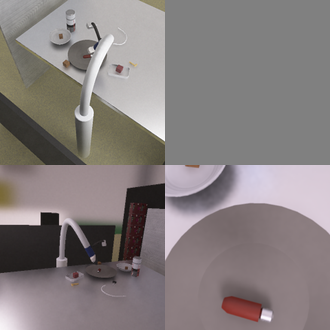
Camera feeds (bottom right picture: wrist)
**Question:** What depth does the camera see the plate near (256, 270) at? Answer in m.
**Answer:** 0.201 meters

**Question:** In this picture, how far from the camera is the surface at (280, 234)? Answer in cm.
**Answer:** 20.3 centimeters

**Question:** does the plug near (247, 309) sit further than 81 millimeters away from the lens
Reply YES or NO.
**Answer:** YES

